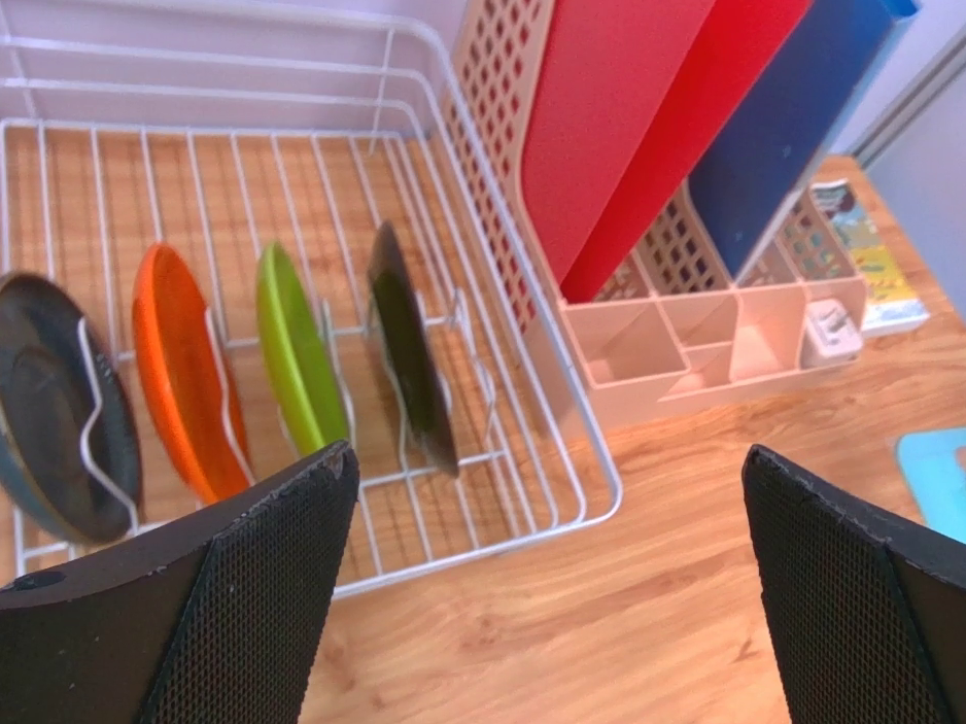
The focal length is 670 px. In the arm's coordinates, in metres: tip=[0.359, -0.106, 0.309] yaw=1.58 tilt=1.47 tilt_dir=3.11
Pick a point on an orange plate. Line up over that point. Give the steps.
Orange plate: pixel (173, 346)
Going straight down, the gripper lands at: (369, 678)
Offset right in the image: about -0.123 m
Offset up in the image: about 0.111 m
Image right, in the arm's axes = (cos(yaw), sin(yaw)) = (cos(1.58), sin(1.58)) = (-0.009, 1.000)
Image up, in the arm's axes = (-sin(yaw), cos(yaw)) = (-1.000, -0.009)
Move = offset right * image right + offset up * image up = -0.123 * (-0.009, 1.000) + 0.111 * (-1.000, -0.009) = (-0.110, -0.124) m
Target = tip + move = (0.359, -0.106) + (-0.110, -0.124) = (0.249, -0.230) m
Length of the move = sqrt((-0.110)^2 + (-0.124)^2) = 0.166 m
Lined up before the move (within 0.02 m)? 0.166 >= 0.02, so no
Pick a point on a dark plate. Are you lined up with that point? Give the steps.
Dark plate: pixel (22, 362)
Going straight down, the gripper lands at: (369, 678)
Offset right in the image: about -0.183 m
Offset up in the image: about 0.100 m
Image right, in the arm's axes = (cos(yaw), sin(yaw)) = (cos(1.58), sin(1.58)) = (-0.009, 1.000)
Image up, in the arm's axes = (-sin(yaw), cos(yaw)) = (-1.000, -0.009)
Move = offset right * image right + offset up * image up = -0.183 * (-0.009, 1.000) + 0.100 * (-1.000, -0.009) = (-0.098, -0.184) m
Target = tip + move = (0.359, -0.106) + (-0.098, -0.184) = (0.261, -0.290) m
Length of the move = sqrt((-0.098)^2 + (-0.184)^2) = 0.208 m
Lined up (within 0.02 m)? 0.208 >= 0.02, so no
